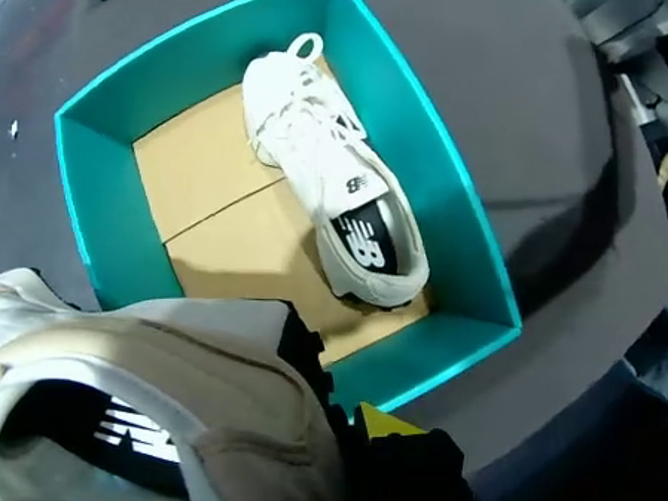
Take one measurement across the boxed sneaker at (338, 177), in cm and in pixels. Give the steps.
True span ≈ 7.4 cm
Edges: (298, 199), (377, 156)
Span in pixels = √((377 − 298)² + (199 − 156)²) = 90 px
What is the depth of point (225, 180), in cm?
31.9
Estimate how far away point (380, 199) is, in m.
0.30
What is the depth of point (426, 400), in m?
0.38
